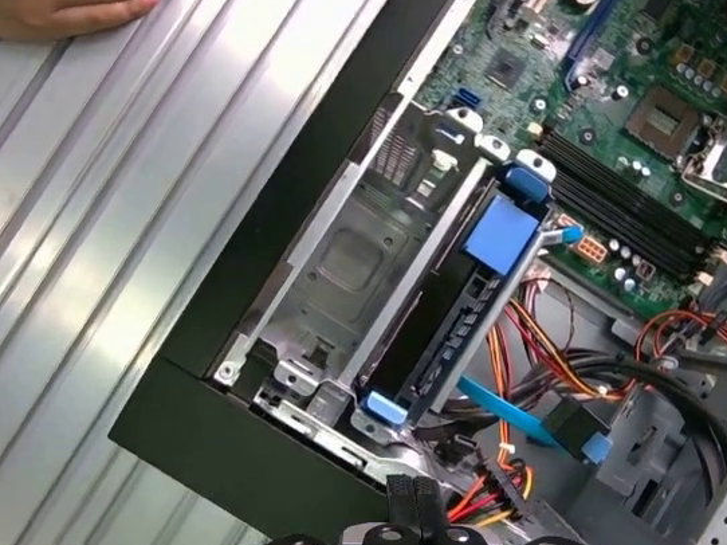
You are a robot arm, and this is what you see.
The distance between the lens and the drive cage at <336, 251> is 36.6 centimetres.
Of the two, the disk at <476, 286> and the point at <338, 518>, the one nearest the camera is the point at <338, 518>.
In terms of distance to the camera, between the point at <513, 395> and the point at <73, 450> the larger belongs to the point at <73, 450>.
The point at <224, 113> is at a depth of 37.0 centimetres.
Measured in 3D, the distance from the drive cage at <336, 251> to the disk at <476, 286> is 16.1 centimetres.
